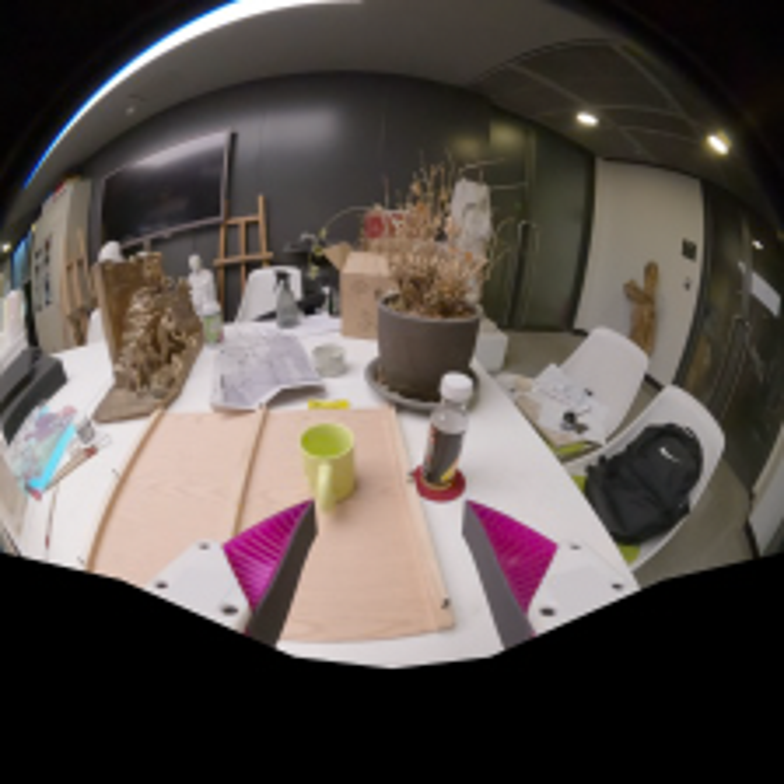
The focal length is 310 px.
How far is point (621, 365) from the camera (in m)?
1.055
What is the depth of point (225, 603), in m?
0.060
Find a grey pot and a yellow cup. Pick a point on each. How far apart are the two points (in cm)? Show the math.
Grey pot: at (414, 351), depth ≈ 59.6 cm
Yellow cup: at (323, 446), depth ≈ 45.7 cm
Offset across the image ≈ 21.9 cm
Depth offset = 59.6 - 45.7 = 13.9 cm
Total distance = sqrt(offset across the image^2 + depth offset^2) = sqrt(21.9^2 + 13.9^2) = 25.9 cm
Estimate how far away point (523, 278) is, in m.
3.081
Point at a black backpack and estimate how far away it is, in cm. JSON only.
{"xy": [638, 495], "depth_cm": 63.5}
